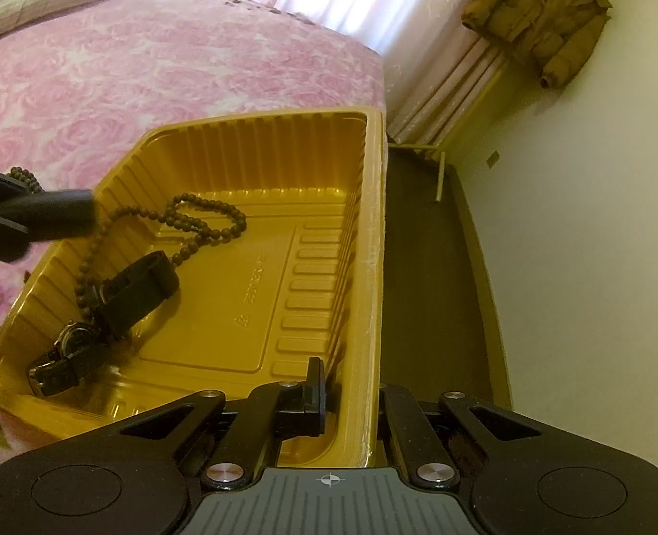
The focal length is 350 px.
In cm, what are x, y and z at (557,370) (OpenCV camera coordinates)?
(70.6, 30.9, 91.2)

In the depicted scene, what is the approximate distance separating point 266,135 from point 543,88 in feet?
5.240

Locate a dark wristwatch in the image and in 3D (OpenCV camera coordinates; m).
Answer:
(70, 354), at (-0.136, 0.044, 0.149)

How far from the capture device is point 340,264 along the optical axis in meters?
0.209

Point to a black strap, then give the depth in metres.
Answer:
(138, 287), 0.173 metres

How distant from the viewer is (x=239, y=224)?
242 millimetres

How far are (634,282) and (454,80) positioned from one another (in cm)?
131.3

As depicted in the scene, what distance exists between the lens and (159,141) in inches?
10.71

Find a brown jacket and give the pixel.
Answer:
[537,13]

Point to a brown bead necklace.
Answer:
(205,219)

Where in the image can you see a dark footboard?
(431, 287)

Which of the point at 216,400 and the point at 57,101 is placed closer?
the point at 216,400

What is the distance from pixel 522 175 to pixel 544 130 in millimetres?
248

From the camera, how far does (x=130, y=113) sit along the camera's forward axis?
1.197ft

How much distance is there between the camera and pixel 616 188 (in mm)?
880

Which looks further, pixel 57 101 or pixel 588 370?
pixel 588 370

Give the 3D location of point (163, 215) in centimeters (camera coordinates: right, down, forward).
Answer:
(-13.5, -4.4, 27.0)

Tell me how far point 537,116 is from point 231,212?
171.4cm

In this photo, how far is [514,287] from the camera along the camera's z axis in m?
1.251

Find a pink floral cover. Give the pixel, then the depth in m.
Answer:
(138, 61), 0.467 m

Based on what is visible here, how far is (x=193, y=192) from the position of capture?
11.16 inches

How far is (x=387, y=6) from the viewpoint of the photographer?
1374 mm

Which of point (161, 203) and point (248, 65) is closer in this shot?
point (161, 203)
